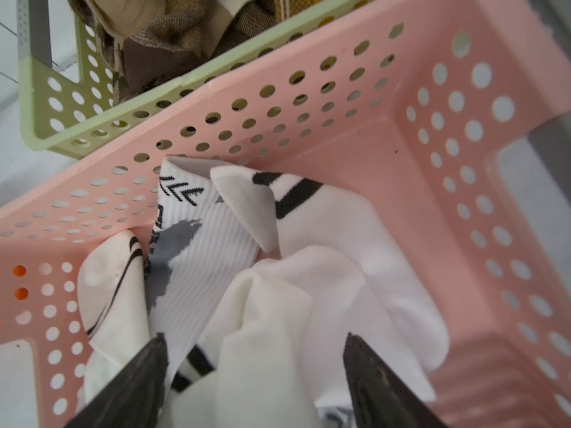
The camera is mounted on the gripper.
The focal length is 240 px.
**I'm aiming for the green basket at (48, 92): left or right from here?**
left

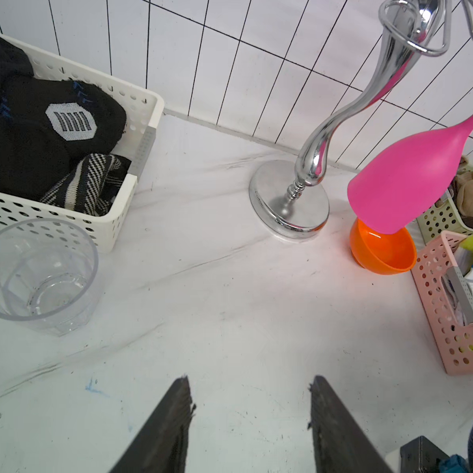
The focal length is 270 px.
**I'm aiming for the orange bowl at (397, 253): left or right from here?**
right

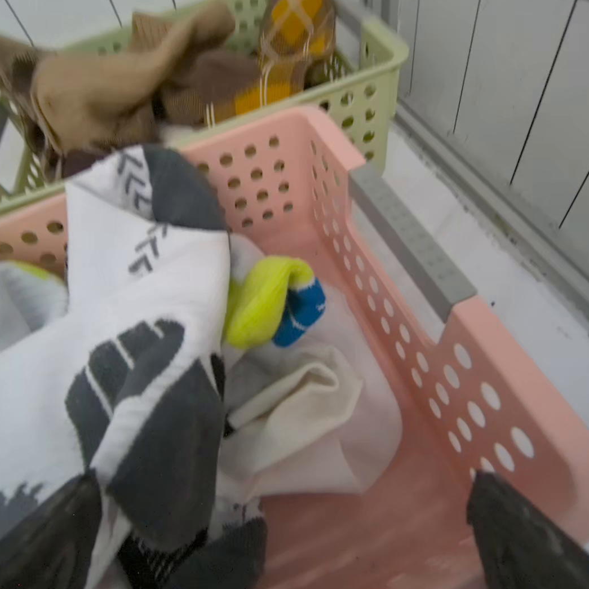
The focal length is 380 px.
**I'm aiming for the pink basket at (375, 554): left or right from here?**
right

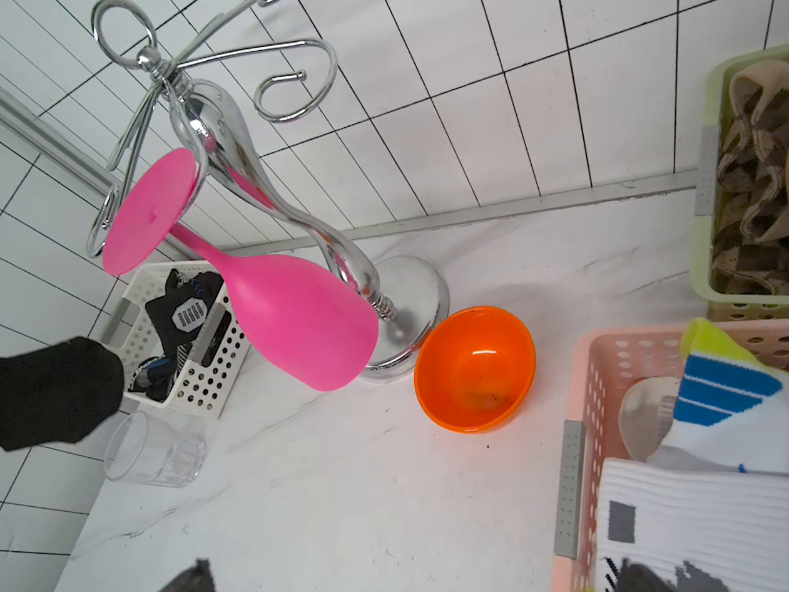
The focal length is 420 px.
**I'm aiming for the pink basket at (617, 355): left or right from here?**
right

